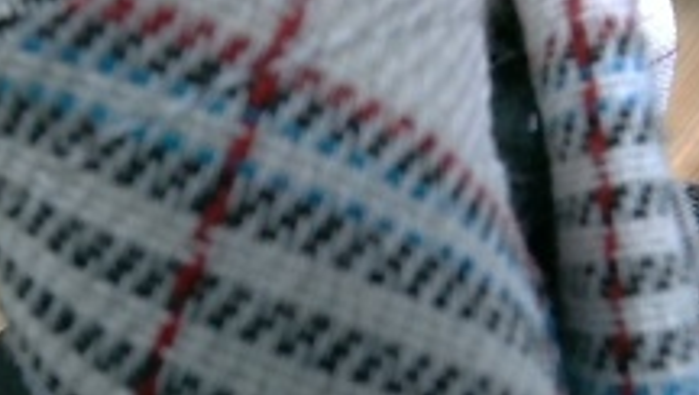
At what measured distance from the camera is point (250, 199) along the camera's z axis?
47mm

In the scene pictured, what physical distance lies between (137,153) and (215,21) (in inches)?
0.40

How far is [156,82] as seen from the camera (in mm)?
46

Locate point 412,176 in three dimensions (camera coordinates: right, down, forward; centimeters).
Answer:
(0.4, -0.1, 4.9)

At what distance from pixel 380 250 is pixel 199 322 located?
0.044 feet

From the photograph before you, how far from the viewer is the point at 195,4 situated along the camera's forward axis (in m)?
0.046

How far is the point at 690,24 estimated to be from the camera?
0.291m

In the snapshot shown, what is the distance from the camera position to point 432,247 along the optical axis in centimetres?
4.9

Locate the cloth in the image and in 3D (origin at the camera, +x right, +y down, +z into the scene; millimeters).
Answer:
(292, 221), at (-4, 2, 47)

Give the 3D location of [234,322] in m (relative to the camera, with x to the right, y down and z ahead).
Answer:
(-0.008, 0.009, 0.048)

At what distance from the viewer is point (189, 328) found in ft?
0.156

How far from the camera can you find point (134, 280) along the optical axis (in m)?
0.048

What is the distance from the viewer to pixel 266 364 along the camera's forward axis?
0.048 meters
